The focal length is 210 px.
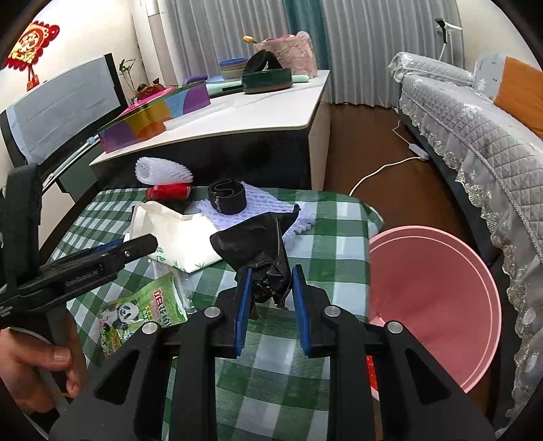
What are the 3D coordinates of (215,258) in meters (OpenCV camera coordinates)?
(-0.063, 0.041, 0.228)

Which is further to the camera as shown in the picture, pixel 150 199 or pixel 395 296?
pixel 395 296

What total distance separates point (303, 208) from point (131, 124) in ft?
1.266

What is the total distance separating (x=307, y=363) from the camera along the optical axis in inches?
5.50

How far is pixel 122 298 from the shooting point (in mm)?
202

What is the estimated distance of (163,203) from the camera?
28.8cm

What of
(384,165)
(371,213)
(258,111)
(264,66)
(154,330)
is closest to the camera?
(154,330)

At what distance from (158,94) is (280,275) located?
530 millimetres

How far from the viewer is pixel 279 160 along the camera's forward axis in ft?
0.896

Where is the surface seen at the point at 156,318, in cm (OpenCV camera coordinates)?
(-12.4, 10.4, 18.4)

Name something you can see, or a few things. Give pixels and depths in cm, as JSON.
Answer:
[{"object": "green-checked tablecloth", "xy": [272, 373], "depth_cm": 13.9}, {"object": "round pink bin", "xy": [441, 305], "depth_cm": 25.7}, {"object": "crumpled black plastic bag", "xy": [255, 244], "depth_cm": 12.9}]

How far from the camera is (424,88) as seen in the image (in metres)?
0.679

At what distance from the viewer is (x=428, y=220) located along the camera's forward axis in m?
0.589

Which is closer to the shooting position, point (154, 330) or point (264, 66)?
point (154, 330)

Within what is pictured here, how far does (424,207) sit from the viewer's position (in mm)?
636

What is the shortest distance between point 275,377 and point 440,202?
2.845ft

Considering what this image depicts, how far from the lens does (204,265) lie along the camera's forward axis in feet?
0.744

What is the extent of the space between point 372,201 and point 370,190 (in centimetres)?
7.1
